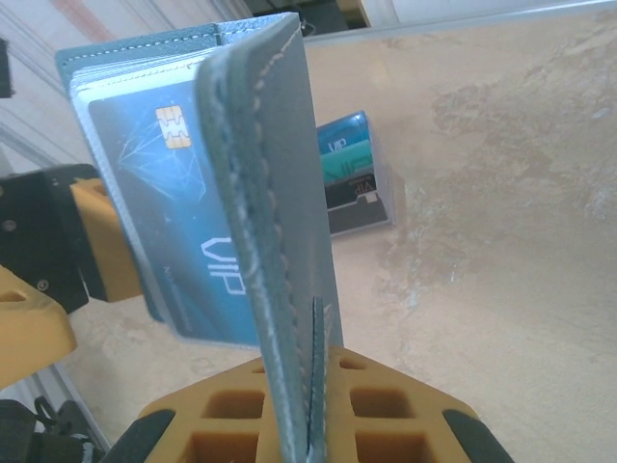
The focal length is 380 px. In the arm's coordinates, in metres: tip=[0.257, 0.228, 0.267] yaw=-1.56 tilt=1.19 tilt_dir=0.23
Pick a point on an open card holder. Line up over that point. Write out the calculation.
Open card holder: at (265, 174)
Where the gripper would land: below the image
Gap right in the image ≈ 0.023 m
Gap up in the image ≈ 0.007 m
Image right, in the arm's axes = (cos(yaw), sin(yaw)) = (cos(-1.56), sin(-1.56)) = (0.011, -1.000)
Image up, in the arm's axes = (-sin(yaw), cos(yaw)) = (1.000, 0.011)
Move = gap right × image right + gap up × image up = 0.023 × (0.011, -1.000) + 0.007 × (1.000, 0.011) = (0.007, -0.023) m
Goal = tip + move = (0.257, 0.228) + (0.007, -0.023) = (0.264, 0.205) m
Distance to move = √(0.007² + (-0.023)²) = 0.024 m
Lined up before the move (within 0.02 m)? 0.024 ≥ 0.02, so no
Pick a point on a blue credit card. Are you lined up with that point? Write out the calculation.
Blue credit card: at (184, 232)
Where the gripper would land: below the image
Gap right in the image ≈ -0.033 m
Gap up in the image ≈ 0.039 m
Image right, in the arm's axes = (cos(yaw), sin(yaw)) = (cos(-1.56), sin(-1.56)) = (0.011, -1.000)
Image up, in the arm's axes = (-sin(yaw), cos(yaw)) = (1.000, 0.011)
Move = gap right × image right + gap up × image up = -0.033 × (0.011, -1.000) + 0.039 × (1.000, 0.011) = (0.039, 0.033) m
Goal = tip + move = (0.257, 0.228) + (0.039, 0.033) = (0.296, 0.261) m
Distance to move = √(0.039² + 0.033²) = 0.051 m
Lined up (within 0.02 m)? 0.051 ≥ 0.02, so no
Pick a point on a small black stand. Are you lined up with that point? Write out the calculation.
Small black stand: at (362, 213)
Where the gripper would land: below the image
Gap right in the image ≈ -0.056 m
Gap up in the image ≈ 0.240 m
Image right, in the arm's axes = (cos(yaw), sin(yaw)) = (cos(-1.56), sin(-1.56)) = (0.011, -1.000)
Image up, in the arm's axes = (-sin(yaw), cos(yaw)) = (1.000, 0.011)
Move = gap right × image right + gap up × image up = -0.056 × (0.011, -1.000) + 0.240 × (1.000, 0.011) = (0.239, 0.059) m
Goal = tip + move = (0.257, 0.228) + (0.239, 0.059) = (0.496, 0.287) m
Distance to move = √(0.239² + 0.059²) = 0.246 m
Lined up (within 0.02 m)? 0.246 ≥ 0.02, so no
